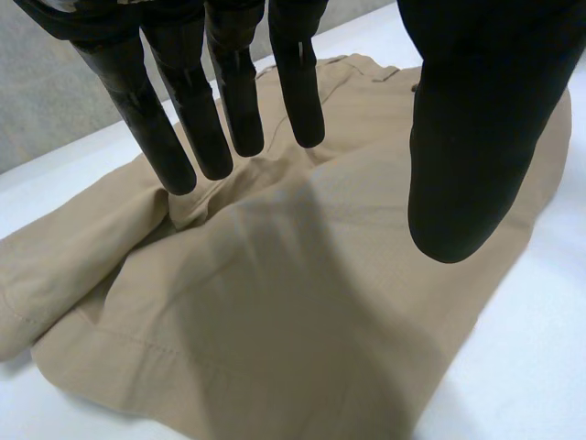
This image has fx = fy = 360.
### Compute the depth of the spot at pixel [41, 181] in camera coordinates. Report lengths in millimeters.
Around 603 millimeters

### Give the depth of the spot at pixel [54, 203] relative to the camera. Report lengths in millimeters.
Around 527 millimeters

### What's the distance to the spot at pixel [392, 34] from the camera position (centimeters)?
Around 68 centimeters

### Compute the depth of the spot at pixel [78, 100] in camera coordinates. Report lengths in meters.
Around 0.69 meters

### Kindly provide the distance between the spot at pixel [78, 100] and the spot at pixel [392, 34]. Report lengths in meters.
Around 0.62 meters

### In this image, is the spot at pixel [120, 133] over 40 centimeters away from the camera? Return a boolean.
True

